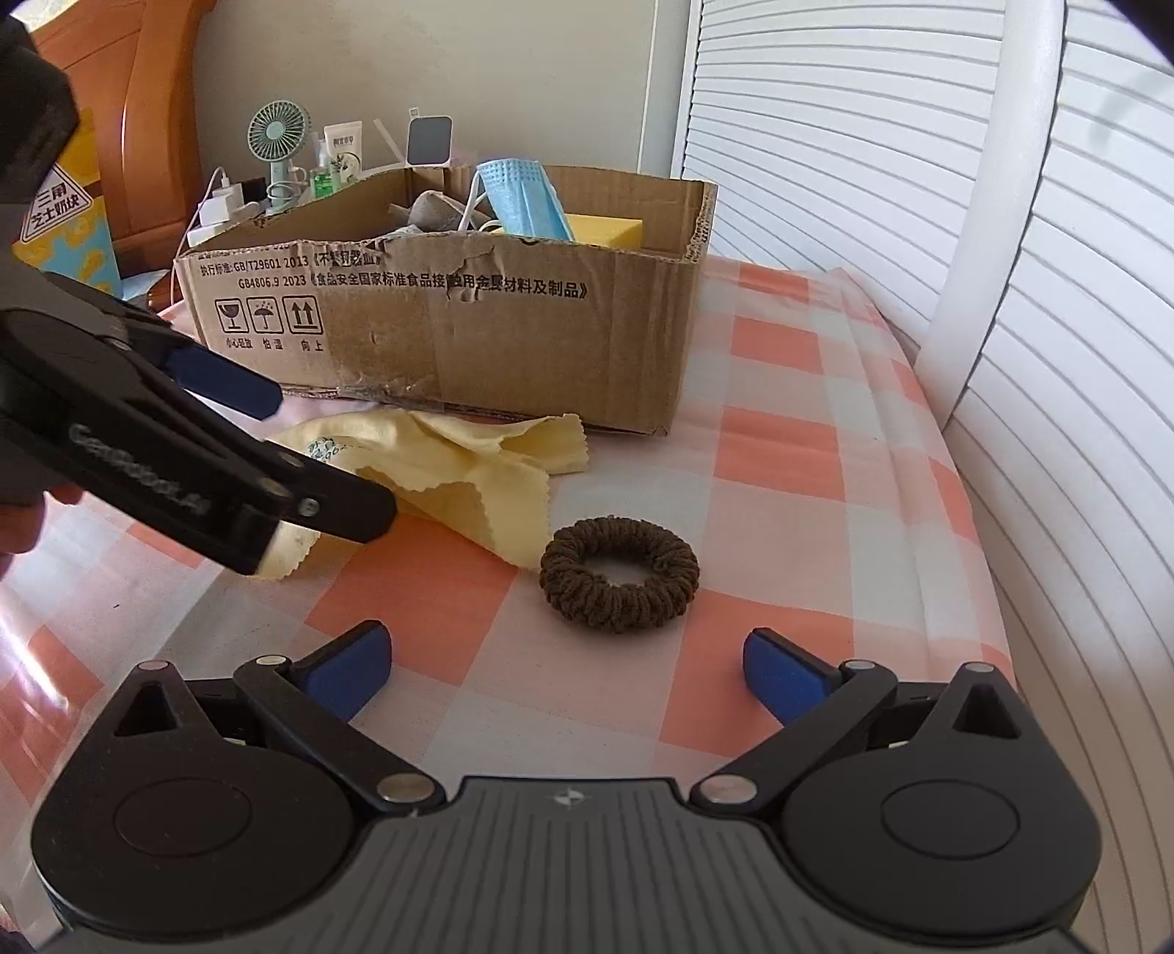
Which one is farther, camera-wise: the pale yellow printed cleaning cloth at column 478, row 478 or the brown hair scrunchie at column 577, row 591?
The pale yellow printed cleaning cloth
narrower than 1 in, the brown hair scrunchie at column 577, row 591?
No
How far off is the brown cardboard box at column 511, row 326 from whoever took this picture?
About 7.7 in
